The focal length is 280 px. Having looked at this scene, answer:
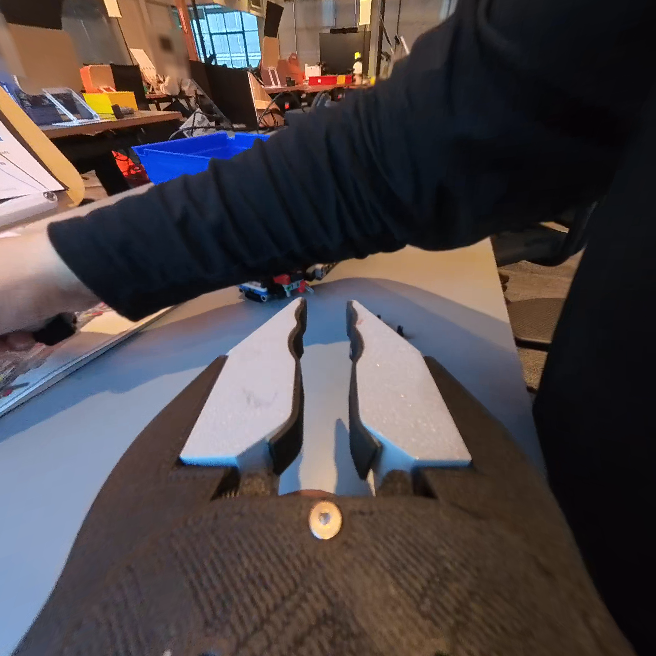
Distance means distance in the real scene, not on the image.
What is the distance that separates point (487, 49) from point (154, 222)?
0.227m

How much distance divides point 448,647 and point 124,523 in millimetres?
58

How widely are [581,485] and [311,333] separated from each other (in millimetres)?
207

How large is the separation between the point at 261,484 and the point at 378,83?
9.98 inches

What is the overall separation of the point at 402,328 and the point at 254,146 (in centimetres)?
19.1

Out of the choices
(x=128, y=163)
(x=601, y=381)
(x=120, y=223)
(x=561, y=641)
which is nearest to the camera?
(x=561, y=641)

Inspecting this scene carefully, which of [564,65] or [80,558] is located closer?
[80,558]

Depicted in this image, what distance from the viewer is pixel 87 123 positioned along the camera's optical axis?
1360mm

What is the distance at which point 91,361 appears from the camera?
24.1 centimetres

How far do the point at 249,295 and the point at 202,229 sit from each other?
10.5cm

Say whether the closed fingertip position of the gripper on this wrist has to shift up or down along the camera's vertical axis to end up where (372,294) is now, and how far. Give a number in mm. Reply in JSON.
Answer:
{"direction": "up", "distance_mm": 24}

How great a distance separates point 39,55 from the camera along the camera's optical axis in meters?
1.243

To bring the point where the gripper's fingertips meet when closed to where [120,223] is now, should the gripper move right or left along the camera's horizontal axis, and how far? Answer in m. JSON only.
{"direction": "left", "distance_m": 0.146}

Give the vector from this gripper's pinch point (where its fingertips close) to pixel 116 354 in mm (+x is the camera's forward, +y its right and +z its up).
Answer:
(96, -190, -39)

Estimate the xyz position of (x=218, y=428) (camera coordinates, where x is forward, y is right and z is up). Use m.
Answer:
(0.070, -0.028, -0.026)

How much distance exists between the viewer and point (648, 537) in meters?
0.112

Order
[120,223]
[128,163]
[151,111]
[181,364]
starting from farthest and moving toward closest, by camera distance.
[128,163]
[151,111]
[181,364]
[120,223]

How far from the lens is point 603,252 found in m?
0.122

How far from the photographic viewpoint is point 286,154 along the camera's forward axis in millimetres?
206

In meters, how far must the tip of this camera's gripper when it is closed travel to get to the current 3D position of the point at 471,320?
0.193

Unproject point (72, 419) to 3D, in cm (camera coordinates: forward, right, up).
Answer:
(20.0, -18.6, -6.6)

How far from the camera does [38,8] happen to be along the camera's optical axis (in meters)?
1.169

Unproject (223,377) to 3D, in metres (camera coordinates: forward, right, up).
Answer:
(0.085, -0.032, -0.015)

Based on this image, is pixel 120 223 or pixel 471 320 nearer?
pixel 120 223

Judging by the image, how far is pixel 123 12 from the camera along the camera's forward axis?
16.020ft

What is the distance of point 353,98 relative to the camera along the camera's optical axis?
0.657ft

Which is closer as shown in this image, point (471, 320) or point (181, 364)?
point (181, 364)
